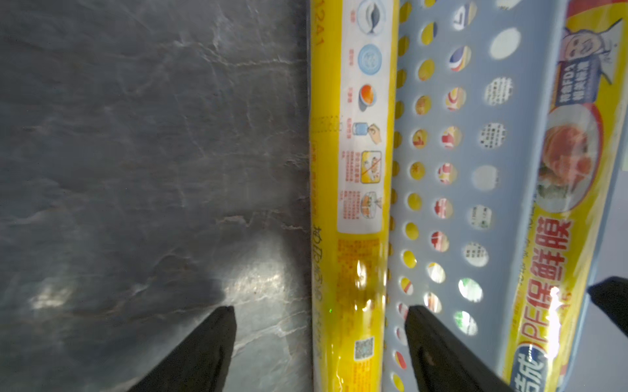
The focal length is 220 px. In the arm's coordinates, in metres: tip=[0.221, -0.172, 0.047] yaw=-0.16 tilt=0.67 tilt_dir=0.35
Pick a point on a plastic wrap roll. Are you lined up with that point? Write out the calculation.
Plastic wrap roll: at (350, 237)
Going straight down, the gripper lands at: (282, 282)
Offset right in the image ≈ 0.014 m
Offset up in the image ≈ 0.032 m
Image right, in the arm's axes = (cos(yaw), sin(yaw)) = (cos(-0.16), sin(-0.16)) = (0.987, -0.159)
Image up, in the arm's axes = (-sin(yaw), cos(yaw)) = (0.159, 0.987)
Move = offset right * image right + offset up * image up = 0.014 * (0.987, -0.159) + 0.032 * (0.159, 0.987) = (0.019, 0.029) m
Goal = tip + move = (0.221, -0.172) + (0.019, 0.029) = (0.240, -0.143) m
Length of the move = sqrt(0.019^2 + 0.029^2) = 0.035 m
Lined up (within 0.02 m)? 0.035 >= 0.02, so no
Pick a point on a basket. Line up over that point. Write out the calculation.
Basket: at (467, 155)
Going straight down, the gripper lands at: (282, 282)
Offset right in the image ≈ 0.052 m
Offset up in the image ≈ 0.064 m
Image right, in the arm's axes = (cos(yaw), sin(yaw)) = (cos(-0.16), sin(-0.16)) = (0.987, -0.159)
Image up, in the arm's axes = (-sin(yaw), cos(yaw)) = (0.159, 0.987)
Move = offset right * image right + offset up * image up = 0.052 * (0.987, -0.159) + 0.064 * (0.159, 0.987) = (0.061, 0.055) m
Goal = tip + move = (0.221, -0.172) + (0.061, 0.055) = (0.282, -0.117) m
Length of the move = sqrt(0.061^2 + 0.055^2) = 0.082 m
Already lined up (within 0.02 m)? 0.082 >= 0.02, so no
